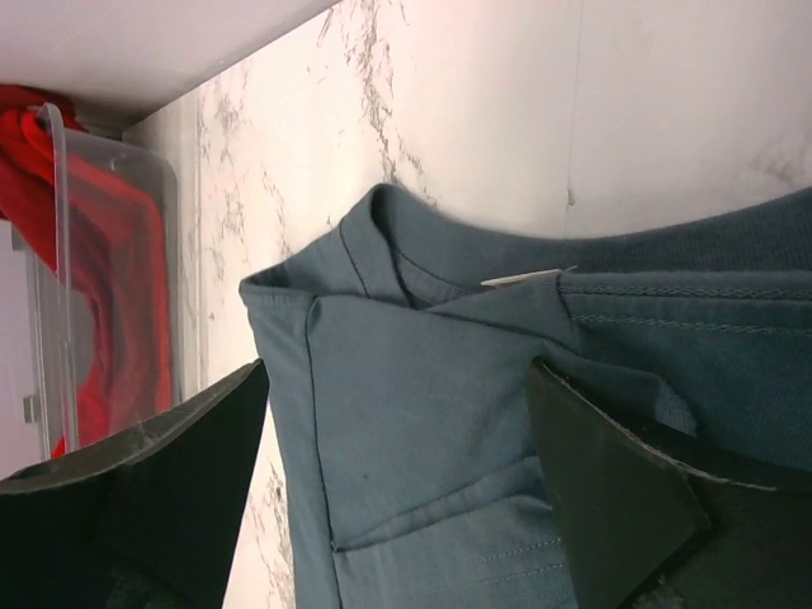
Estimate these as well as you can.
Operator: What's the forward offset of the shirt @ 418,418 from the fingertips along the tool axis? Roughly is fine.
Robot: approximately 0.01 m
